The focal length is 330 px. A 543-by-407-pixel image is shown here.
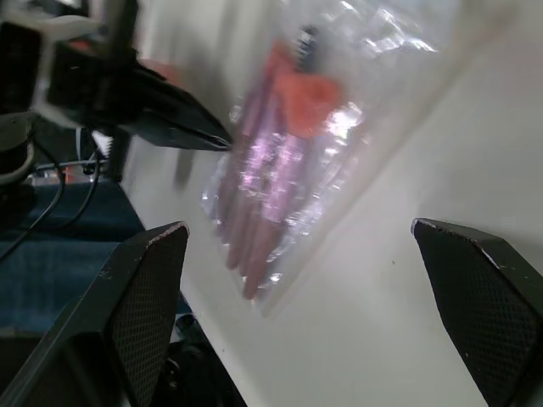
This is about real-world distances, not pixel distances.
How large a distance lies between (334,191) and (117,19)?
0.440ft

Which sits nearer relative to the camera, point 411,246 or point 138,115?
point 411,246

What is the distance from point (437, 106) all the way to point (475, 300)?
57 mm

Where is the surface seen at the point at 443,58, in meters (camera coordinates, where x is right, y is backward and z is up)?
(0.051, -0.097, 0.042)

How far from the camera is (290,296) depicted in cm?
15.1

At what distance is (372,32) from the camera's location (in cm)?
11.2

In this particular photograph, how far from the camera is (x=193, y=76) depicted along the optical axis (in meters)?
0.22

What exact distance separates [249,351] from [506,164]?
0.15 m

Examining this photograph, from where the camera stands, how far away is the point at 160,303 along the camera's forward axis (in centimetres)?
7.8

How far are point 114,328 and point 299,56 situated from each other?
0.409 feet

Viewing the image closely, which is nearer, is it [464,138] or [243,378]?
[464,138]

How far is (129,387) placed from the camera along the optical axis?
6.2cm

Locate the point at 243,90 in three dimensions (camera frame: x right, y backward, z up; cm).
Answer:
(-1.5, -17.8, 6.0)

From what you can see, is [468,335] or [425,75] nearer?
[468,335]

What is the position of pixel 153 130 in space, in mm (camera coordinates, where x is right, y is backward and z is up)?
(-63, -179, 39)

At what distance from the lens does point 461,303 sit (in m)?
0.08

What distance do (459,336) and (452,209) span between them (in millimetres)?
36

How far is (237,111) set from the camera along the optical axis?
0.18 m

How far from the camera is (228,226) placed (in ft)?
0.62

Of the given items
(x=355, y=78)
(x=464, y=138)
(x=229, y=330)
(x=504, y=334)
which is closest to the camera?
(x=504, y=334)

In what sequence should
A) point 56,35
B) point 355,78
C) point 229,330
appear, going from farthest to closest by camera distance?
point 229,330
point 56,35
point 355,78

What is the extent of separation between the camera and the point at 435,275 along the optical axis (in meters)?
0.09
